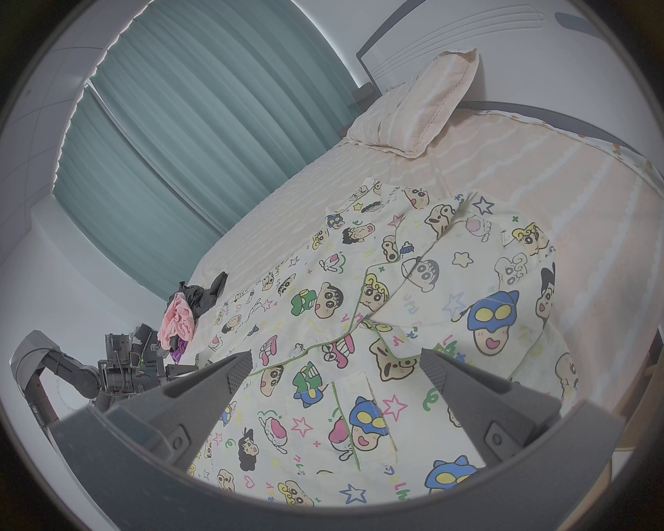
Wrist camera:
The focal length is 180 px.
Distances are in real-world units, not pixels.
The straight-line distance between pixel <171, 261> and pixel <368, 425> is 2346 mm.
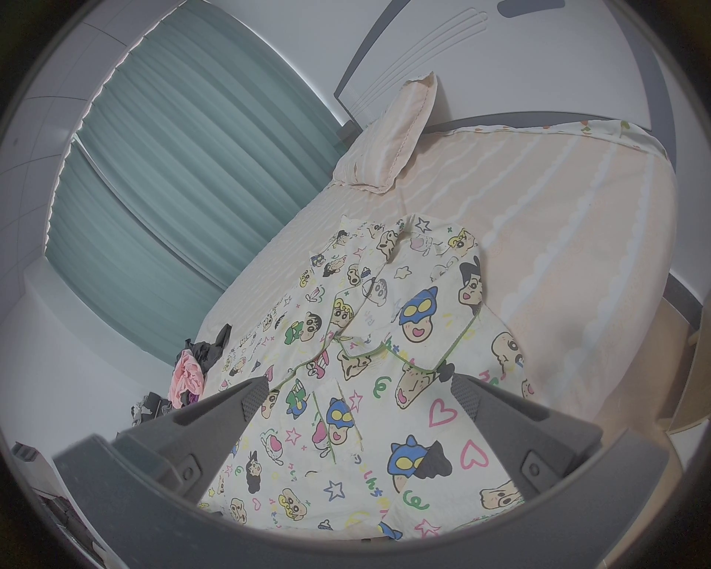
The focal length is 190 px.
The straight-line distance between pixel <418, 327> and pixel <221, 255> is 1819 mm.
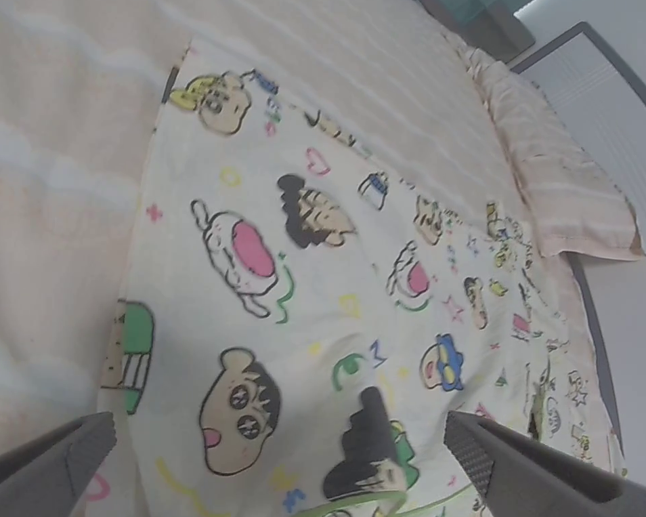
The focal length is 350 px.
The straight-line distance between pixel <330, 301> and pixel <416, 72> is 487 mm.
